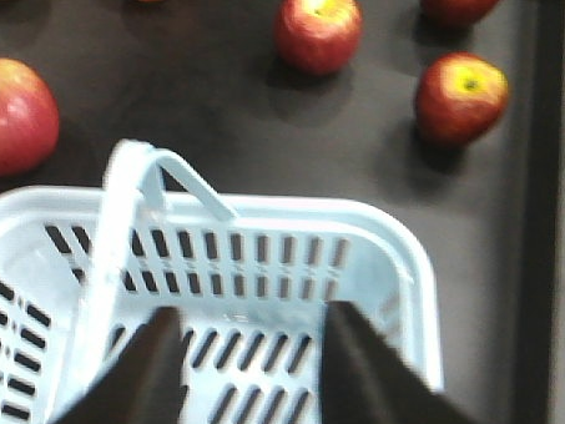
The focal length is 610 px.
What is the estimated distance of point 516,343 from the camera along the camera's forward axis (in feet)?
1.571

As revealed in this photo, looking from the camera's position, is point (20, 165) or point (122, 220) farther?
point (20, 165)

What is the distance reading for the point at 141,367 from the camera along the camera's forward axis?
9.0 centimetres

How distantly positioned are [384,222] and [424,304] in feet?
0.169

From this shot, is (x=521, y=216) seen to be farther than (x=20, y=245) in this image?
Yes

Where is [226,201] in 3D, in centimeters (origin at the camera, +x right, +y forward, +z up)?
(-3.3, 36.2, 0.6)

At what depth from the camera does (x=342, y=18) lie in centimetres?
54.0

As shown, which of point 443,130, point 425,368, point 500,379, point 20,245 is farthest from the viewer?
point 443,130

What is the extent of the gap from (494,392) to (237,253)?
216mm

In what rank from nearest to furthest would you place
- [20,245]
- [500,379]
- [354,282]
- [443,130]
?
[20,245] → [354,282] → [500,379] → [443,130]

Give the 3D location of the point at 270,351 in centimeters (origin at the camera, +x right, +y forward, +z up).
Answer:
(-1.0, 47.5, -10.7)

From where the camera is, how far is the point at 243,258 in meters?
0.418

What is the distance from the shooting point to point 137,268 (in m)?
0.439

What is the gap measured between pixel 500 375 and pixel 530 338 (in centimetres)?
3.8

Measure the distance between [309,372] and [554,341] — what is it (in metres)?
0.170

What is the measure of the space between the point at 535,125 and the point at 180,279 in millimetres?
339

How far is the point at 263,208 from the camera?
1.202 feet

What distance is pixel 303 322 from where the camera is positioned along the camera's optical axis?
485 mm

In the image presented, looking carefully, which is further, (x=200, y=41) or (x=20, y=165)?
(x=200, y=41)

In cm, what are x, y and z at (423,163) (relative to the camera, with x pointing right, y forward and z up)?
(12.4, 55.0, 4.2)

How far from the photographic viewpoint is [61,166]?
54.4 cm

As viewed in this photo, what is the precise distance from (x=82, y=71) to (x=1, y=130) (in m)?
0.141

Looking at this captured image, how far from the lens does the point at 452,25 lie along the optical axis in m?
0.600
